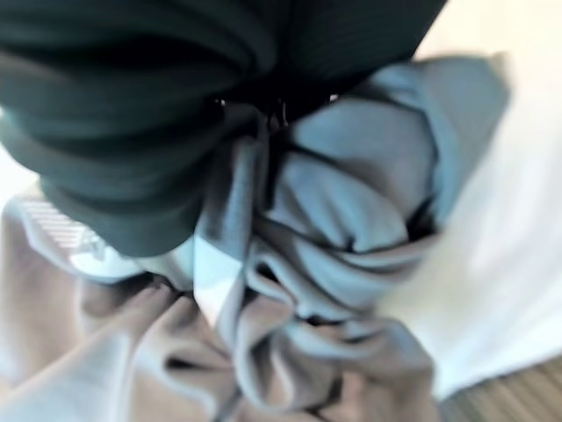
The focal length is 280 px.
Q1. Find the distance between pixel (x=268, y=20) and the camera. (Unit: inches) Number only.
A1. 2.5

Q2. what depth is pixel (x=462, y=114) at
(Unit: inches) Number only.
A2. 3.8

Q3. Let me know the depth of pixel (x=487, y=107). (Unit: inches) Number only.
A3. 4.1

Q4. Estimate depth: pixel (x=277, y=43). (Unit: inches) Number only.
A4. 2.9

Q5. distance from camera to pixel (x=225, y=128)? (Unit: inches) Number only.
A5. 3.0

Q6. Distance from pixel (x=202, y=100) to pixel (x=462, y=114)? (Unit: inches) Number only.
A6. 3.5

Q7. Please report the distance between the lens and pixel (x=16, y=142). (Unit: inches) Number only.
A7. 2.5

